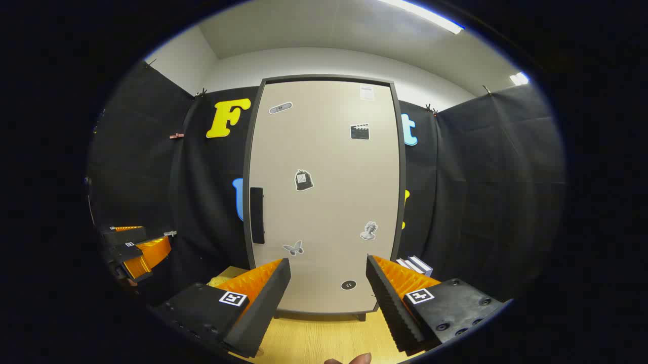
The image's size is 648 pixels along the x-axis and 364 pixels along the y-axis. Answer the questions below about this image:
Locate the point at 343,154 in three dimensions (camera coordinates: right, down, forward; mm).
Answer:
(43, -80, 361)

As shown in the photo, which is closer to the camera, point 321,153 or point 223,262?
point 321,153

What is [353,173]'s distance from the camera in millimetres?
361

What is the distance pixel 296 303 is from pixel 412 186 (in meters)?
1.12

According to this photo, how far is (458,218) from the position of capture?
70.8 centimetres

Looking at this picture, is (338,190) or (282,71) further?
(282,71)

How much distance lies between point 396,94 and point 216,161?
94.6 centimetres

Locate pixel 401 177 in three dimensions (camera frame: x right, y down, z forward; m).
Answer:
(0.187, -0.023, 0.360)

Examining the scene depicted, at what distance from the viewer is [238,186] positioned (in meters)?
0.79

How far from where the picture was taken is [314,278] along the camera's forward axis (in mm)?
360

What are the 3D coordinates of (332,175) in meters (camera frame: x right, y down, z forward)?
(0.017, -0.027, 0.361)

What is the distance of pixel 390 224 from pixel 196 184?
0.99 m

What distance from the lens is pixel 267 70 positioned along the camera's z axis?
2.912ft

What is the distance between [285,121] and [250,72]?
3.429ft

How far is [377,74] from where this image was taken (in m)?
1.13

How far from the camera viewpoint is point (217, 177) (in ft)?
2.59

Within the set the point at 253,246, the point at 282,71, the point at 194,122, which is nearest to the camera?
the point at 253,246

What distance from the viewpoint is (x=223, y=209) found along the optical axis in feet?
2.62

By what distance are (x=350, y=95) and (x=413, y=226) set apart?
112.4 cm

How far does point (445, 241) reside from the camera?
777 mm

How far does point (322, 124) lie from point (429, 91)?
1644mm

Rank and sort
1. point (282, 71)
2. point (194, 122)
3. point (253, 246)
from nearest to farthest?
point (253, 246)
point (194, 122)
point (282, 71)

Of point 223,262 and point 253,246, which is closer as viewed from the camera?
point 253,246
